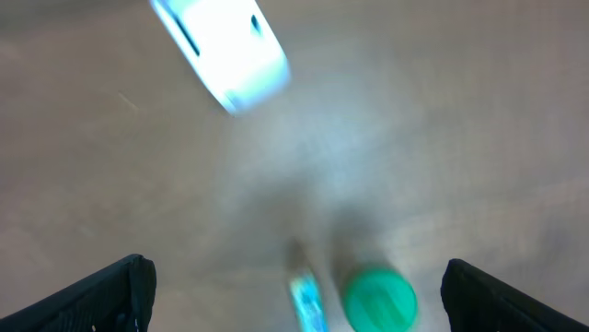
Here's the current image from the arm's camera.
(1) What's the left/right, up/down, in/out move that gets the jaws onto the green lid?
Solution: 7.8 cm to the right, 15.4 cm down and 12.3 cm forward.
